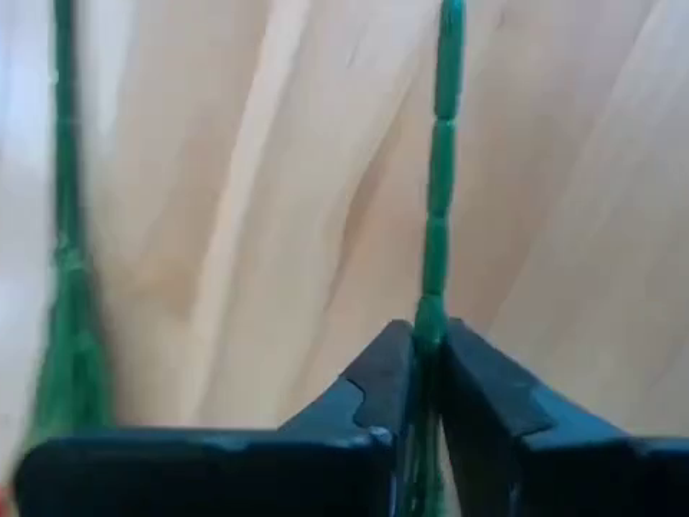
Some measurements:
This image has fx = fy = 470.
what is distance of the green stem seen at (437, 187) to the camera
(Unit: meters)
The camera is 0.120 m from the green stem seen at (437, 187).
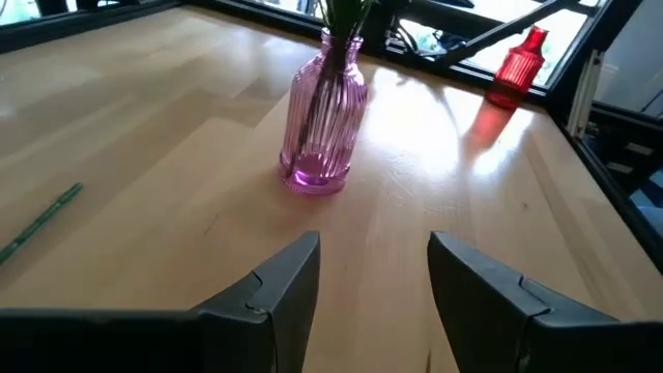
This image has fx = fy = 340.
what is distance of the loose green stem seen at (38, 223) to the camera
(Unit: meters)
The camera is 0.217 m from the loose green stem seen at (38, 223).
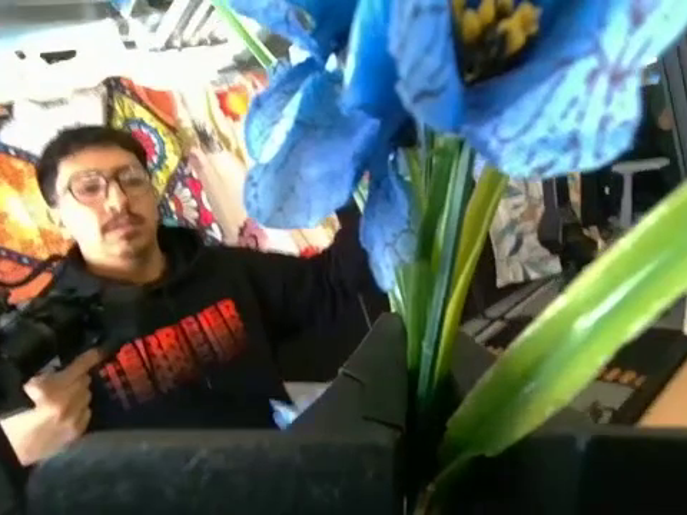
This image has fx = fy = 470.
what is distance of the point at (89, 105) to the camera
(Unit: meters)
The camera is 1.736 m from the point at (89, 105).
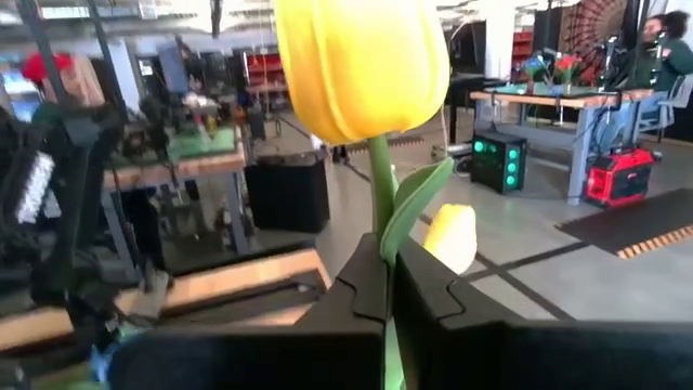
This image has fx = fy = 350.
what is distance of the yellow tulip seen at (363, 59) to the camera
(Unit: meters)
The camera is 0.083 m from the yellow tulip seen at (363, 59).
